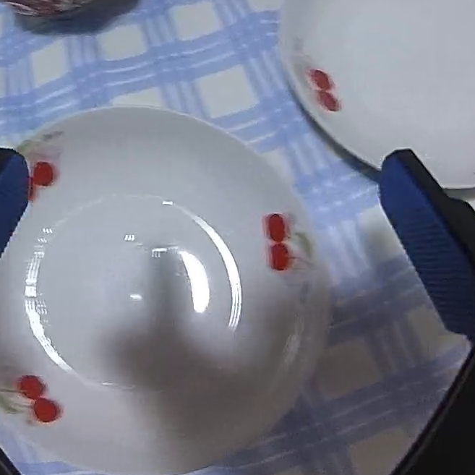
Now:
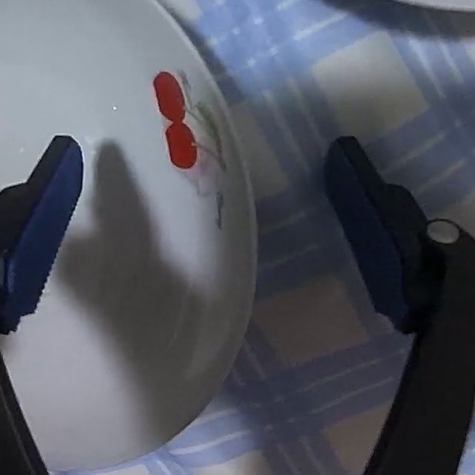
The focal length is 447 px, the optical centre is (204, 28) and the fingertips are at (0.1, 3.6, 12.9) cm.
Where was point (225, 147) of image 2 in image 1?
[314, 257]
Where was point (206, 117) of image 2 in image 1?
[303, 240]
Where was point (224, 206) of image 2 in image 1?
[309, 291]
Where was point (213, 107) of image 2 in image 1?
[309, 234]
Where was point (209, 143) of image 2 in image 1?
[302, 255]
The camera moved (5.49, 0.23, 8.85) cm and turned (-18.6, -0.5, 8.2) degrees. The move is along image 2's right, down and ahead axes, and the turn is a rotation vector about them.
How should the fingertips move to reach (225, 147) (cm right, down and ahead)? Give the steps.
In image 1: (314, 257)
Lens distortion: too large to triangulate
Estimated depth ≈ 11.2 cm
Right of the camera = (x - centre x) · depth / focal length = (225 - 204) · 11.2 / 447 = 0.5 cm
Down from the camera = (y - centre y) · depth / focal length = (147 - 28) · 11.2 / 447 = 3.0 cm
Offset = (right, down, depth) - fingertips = (0.5, 3.0, 11.2) - (0.1, 3.6, 12.9) = (0.4, -0.6, -1.7) cm
Is that point where the fingertips would close? maybe
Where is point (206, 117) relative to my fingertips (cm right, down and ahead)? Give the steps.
In image 1: (303, 240)
Lens distortion: too large to triangulate
Estimated depth ≈ 11.7 cm
Right of the camera = (x - centre x) · depth / focal length = (206 - 204) · 11.7 / 447 = 0.1 cm
Down from the camera = (y - centre y) · depth / focal length = (117 - 28) · 11.7 / 447 = 2.3 cm
Offset = (right, down, depth) - fingertips = (0.1, 2.3, 11.7) - (0.1, 3.6, 12.9) = (0.0, -1.3, -1.2) cm
Is that point where the fingertips would close? maybe
